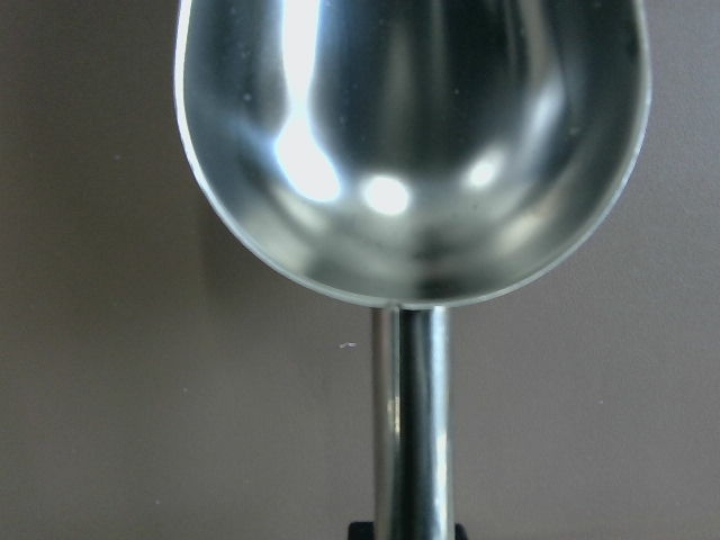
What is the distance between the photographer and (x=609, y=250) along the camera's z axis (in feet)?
0.602

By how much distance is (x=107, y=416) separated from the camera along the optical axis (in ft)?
0.609

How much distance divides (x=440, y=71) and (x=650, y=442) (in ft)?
0.537

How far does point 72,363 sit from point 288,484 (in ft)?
0.290

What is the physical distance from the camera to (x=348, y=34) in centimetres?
12.9

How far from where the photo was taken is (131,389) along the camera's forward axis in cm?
18.4

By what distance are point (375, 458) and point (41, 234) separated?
0.134 m

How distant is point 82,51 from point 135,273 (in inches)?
2.82

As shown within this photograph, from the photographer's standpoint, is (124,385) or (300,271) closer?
(300,271)

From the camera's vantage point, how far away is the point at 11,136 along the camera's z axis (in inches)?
6.49

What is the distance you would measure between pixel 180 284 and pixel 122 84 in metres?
0.066

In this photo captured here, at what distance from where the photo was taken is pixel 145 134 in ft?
0.548

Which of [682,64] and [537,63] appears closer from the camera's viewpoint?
[537,63]

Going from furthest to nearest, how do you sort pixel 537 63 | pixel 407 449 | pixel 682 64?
pixel 682 64 > pixel 537 63 > pixel 407 449

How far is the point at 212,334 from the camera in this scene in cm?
18.2

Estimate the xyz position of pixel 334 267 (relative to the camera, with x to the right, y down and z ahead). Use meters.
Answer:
(-0.006, 0.000, 0.118)

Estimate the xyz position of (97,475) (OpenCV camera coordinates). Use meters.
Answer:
(-0.097, 0.076, 0.190)

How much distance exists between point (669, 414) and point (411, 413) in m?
0.144

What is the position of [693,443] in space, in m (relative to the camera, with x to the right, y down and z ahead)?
(0.129, 0.068, 0.201)

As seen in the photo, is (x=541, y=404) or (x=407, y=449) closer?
(x=407, y=449)

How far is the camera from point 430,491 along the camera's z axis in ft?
0.347

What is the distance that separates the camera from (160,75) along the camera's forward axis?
164mm

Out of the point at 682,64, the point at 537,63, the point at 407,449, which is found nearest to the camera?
the point at 407,449
